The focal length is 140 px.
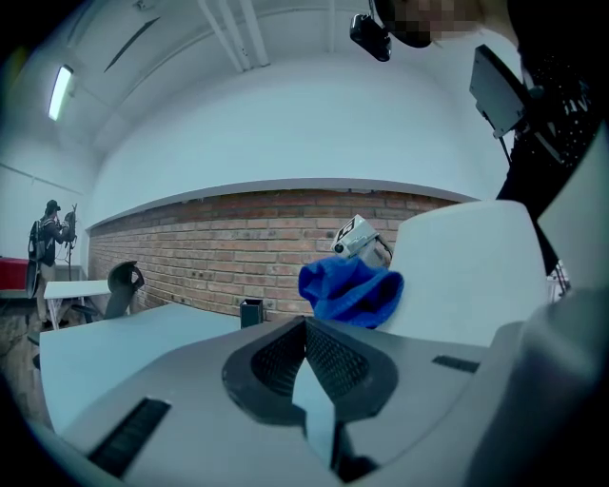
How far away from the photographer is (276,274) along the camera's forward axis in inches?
27.73

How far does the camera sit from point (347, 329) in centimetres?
8.4

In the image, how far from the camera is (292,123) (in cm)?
64.8

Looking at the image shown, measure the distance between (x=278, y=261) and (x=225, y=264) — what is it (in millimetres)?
313

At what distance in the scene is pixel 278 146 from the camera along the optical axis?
2.079 feet

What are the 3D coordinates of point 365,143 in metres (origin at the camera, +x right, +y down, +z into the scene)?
(0.308, -0.508, 0.596)

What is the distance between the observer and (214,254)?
0.751 metres

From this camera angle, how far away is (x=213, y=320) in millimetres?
624

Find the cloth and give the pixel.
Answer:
(350, 293)

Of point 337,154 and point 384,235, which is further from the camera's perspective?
point 384,235

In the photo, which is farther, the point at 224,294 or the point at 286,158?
the point at 224,294

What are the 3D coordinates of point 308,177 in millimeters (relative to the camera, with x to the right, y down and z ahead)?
(21, -297, 597)

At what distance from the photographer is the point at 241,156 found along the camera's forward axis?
2.125 feet

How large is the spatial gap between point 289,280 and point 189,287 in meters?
0.656

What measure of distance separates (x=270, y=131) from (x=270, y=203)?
402 millimetres

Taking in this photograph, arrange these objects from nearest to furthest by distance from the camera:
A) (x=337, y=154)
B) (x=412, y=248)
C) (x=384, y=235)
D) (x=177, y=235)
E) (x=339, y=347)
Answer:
(x=339, y=347)
(x=412, y=248)
(x=337, y=154)
(x=384, y=235)
(x=177, y=235)

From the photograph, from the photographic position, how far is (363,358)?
0.054 meters

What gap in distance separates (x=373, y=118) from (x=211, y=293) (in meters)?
1.373
